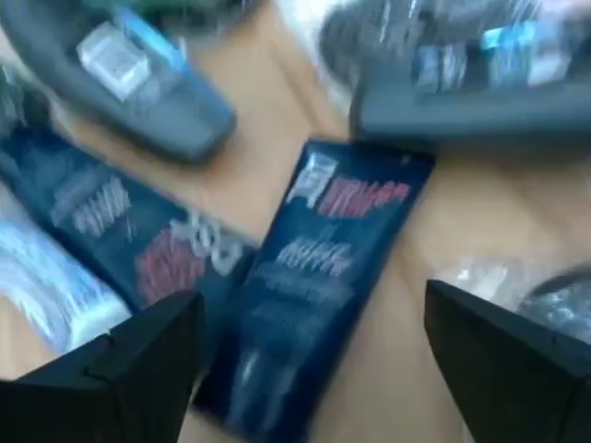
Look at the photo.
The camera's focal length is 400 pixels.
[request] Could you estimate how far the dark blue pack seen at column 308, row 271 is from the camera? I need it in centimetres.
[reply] 11.2 cm
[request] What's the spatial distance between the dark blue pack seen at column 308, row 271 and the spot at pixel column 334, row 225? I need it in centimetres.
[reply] 1.6 cm
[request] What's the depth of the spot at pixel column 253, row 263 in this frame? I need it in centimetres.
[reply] 12.1 cm
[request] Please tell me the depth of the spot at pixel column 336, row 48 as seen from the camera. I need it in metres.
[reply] 0.174 m
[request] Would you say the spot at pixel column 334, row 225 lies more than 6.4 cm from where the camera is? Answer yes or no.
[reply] yes
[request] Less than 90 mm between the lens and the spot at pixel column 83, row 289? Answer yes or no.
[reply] no
